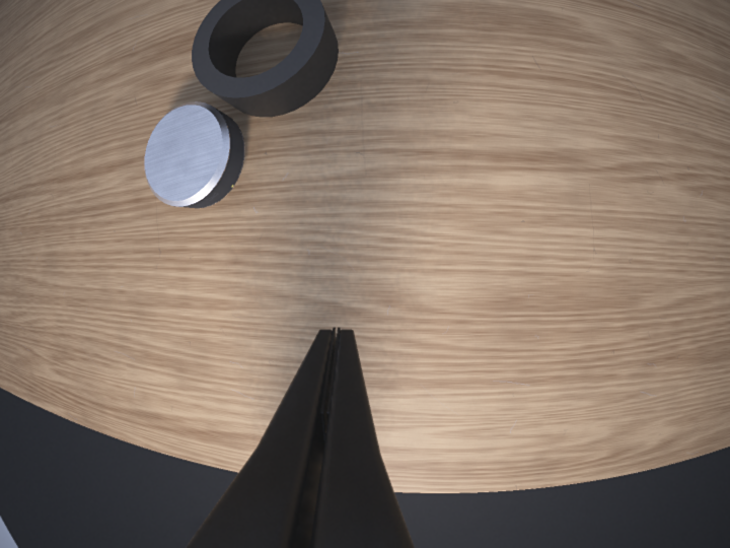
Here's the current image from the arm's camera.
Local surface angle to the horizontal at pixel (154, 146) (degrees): 0 degrees
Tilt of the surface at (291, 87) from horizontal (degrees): 90 degrees
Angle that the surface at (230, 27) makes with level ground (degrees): 90 degrees
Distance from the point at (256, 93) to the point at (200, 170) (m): 0.071 meters
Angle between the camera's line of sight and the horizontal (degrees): 80 degrees
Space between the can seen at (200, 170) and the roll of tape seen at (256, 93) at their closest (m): 0.009 meters
